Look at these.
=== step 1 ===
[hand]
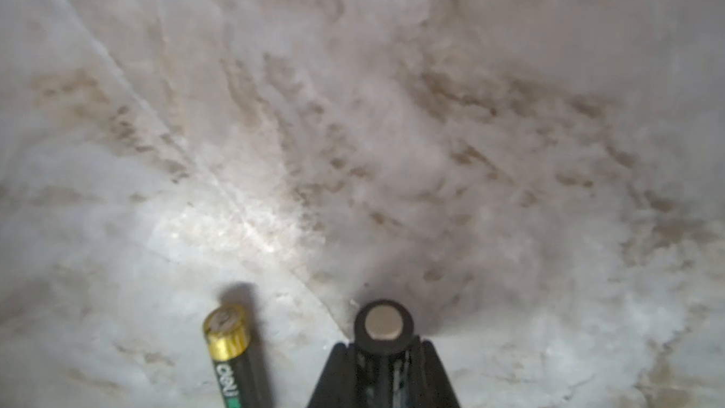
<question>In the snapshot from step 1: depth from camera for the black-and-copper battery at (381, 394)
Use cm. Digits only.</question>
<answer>8.4</answer>
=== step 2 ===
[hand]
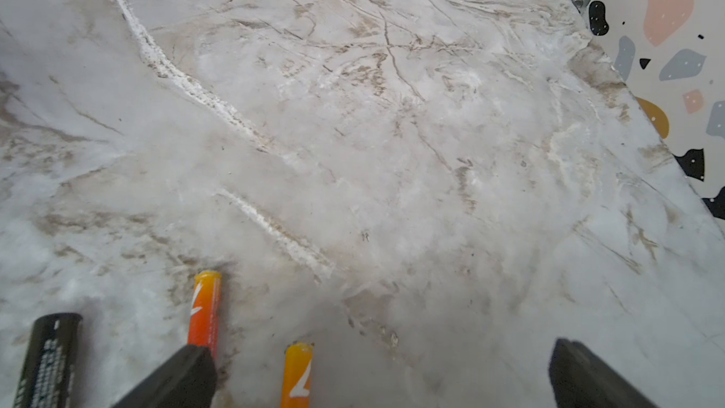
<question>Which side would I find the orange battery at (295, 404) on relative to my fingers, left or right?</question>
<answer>left</answer>
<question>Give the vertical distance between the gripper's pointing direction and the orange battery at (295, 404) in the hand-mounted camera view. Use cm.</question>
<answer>4.4 down</answer>
